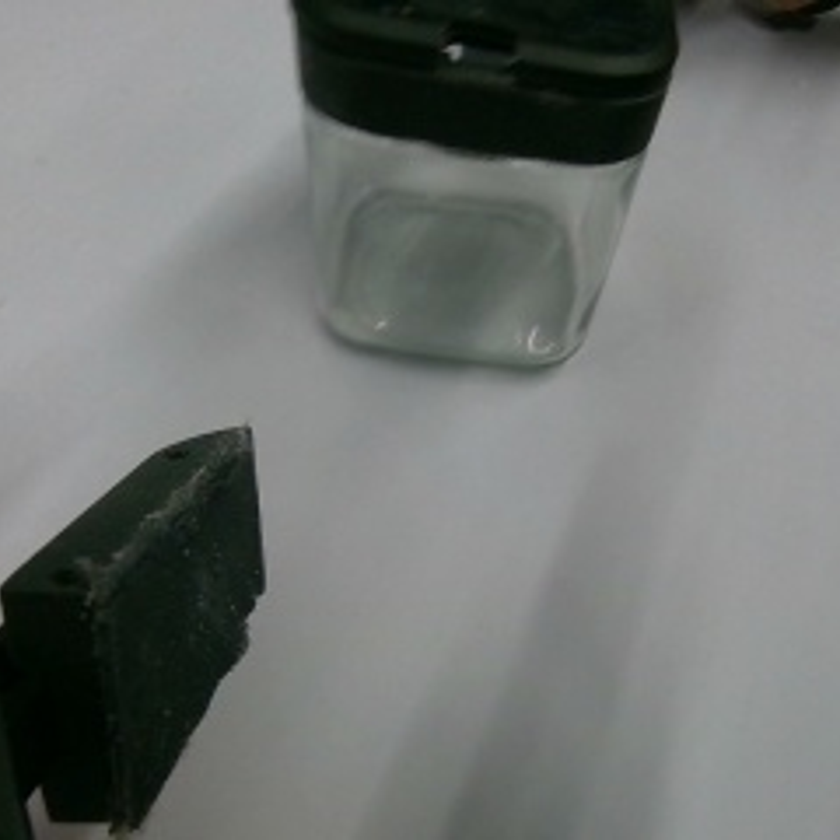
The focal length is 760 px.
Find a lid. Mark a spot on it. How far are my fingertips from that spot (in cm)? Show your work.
Where the fingertips would meet: at (566, 463), depth ≈ 11.2 cm
Lid: at (495, 78), depth ≈ 13.6 cm
Ahead = object depth - fingertip depth = 13.6 - 11.2 = 2.4 cm
Right of the fingertips ≈ -1.0 cm
Down from the fingertips ≈ -6.8 cm
Straight-line distance = sqrt(ahead^2 + right^2 + down^2) = sqrt(2.4^2 + (-1.0)^2 + (-6.8)^2) = 7.3 cm
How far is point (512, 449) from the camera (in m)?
0.189
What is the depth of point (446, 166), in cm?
15.4
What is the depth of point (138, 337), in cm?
19.5
